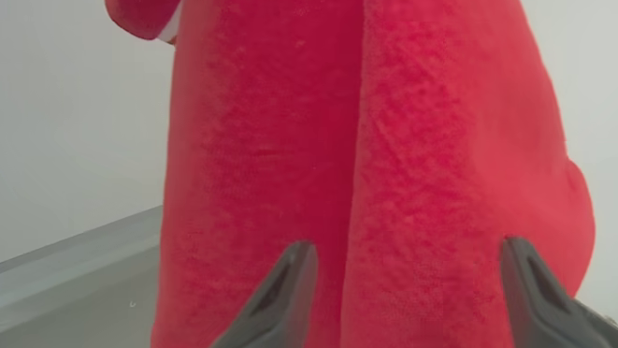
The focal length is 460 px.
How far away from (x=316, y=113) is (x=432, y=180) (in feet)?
0.13

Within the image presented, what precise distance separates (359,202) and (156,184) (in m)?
0.81

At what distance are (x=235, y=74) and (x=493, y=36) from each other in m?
0.07

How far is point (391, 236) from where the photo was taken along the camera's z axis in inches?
5.22

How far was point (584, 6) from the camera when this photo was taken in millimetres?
696

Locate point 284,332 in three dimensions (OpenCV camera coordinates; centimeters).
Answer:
(-0.5, 3.1, 8.9)

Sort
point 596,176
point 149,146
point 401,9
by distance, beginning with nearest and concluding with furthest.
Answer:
point 401,9
point 596,176
point 149,146

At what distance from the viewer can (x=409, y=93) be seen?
13.0 cm

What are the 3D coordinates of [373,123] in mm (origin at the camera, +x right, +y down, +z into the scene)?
(18, -14, 132)

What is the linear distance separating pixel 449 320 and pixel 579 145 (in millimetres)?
729

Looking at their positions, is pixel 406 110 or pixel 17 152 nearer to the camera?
pixel 406 110

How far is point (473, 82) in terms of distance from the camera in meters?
0.13

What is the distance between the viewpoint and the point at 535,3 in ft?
2.46

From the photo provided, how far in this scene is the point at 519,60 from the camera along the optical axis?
138 millimetres

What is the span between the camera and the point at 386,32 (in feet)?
0.43

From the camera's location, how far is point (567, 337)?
7.4 centimetres

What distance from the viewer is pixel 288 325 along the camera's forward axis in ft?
0.30

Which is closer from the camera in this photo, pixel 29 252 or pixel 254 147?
pixel 254 147

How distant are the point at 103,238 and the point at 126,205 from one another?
73mm

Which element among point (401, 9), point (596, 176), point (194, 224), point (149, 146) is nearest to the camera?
point (401, 9)

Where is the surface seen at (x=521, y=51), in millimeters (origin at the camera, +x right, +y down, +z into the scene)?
(63, -36, 139)

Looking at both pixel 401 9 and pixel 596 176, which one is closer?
pixel 401 9

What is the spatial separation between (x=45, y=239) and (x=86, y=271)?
0.09 meters
